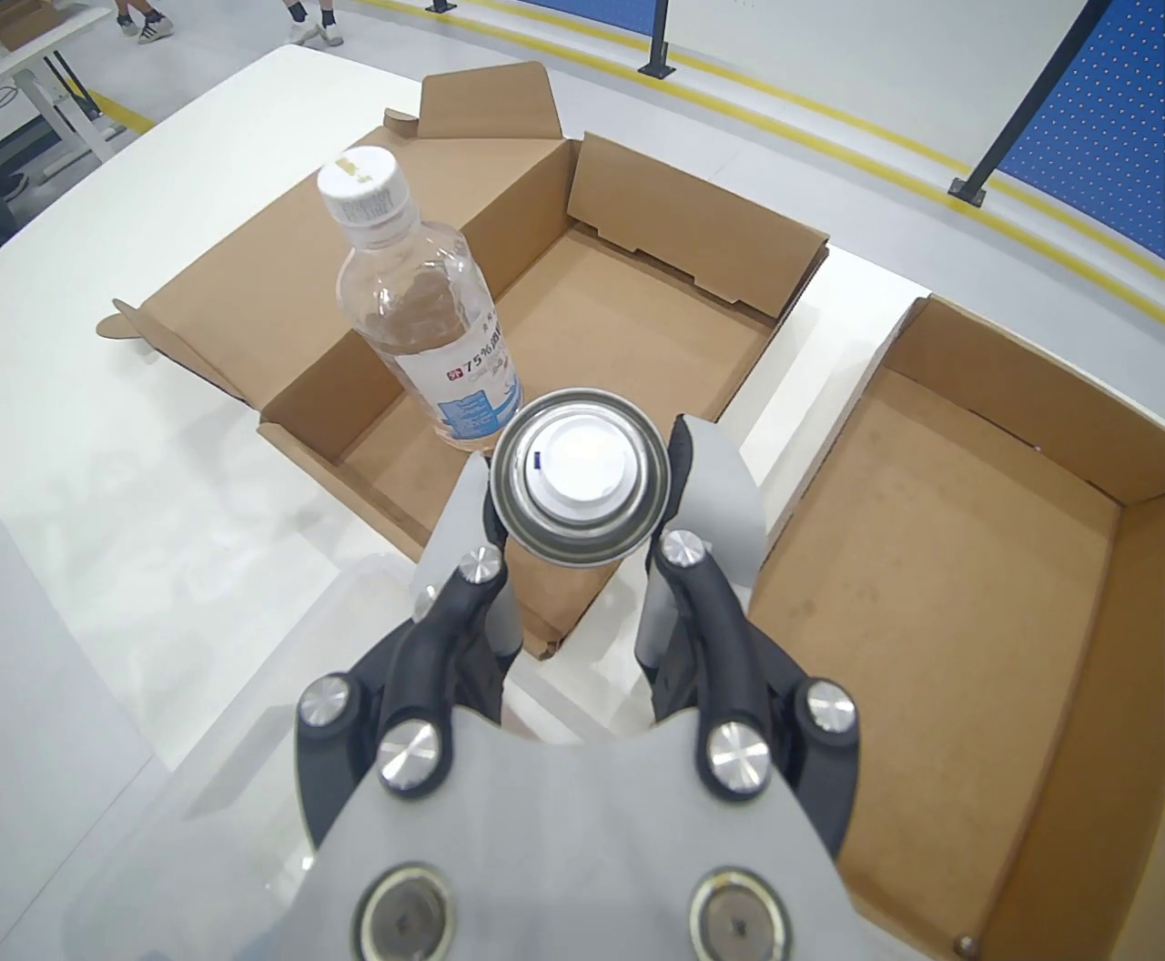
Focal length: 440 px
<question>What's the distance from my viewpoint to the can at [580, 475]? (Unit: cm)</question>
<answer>8.6</answer>
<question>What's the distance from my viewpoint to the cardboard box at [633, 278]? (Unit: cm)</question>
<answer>36.2</answer>
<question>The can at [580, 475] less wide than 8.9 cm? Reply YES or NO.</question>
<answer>YES</answer>
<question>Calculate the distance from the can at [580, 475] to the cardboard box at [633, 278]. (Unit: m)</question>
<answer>0.319</answer>
